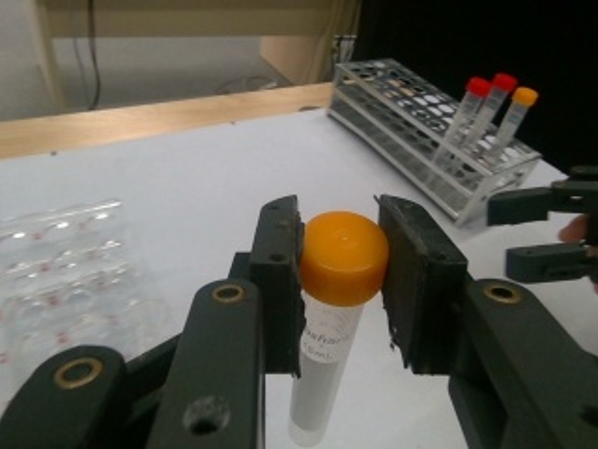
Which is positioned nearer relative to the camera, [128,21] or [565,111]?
[565,111]

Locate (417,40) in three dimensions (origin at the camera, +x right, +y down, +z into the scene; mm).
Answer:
(397, -617, 1356)

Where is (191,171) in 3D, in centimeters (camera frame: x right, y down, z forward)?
(-11.1, -5.5, 41.8)

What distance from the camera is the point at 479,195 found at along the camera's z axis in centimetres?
41.0

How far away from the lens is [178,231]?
1.164ft

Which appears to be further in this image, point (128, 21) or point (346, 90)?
point (128, 21)

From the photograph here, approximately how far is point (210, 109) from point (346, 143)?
19.1 centimetres

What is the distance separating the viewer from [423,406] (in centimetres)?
28.3

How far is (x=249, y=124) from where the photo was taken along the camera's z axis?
19.91 inches

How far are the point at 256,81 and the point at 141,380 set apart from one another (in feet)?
7.286

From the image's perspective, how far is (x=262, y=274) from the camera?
7.7cm

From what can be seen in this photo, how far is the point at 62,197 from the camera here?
0.356m

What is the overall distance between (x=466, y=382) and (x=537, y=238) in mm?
446

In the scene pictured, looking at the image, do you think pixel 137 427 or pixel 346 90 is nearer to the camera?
pixel 137 427

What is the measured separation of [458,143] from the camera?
42.5 centimetres

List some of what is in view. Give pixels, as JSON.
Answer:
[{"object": "clear tube", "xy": [326, 345]}, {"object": "wire rack", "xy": [406, 103]}]

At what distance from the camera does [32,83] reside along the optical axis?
1.709 metres

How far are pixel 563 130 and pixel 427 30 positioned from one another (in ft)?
1.797
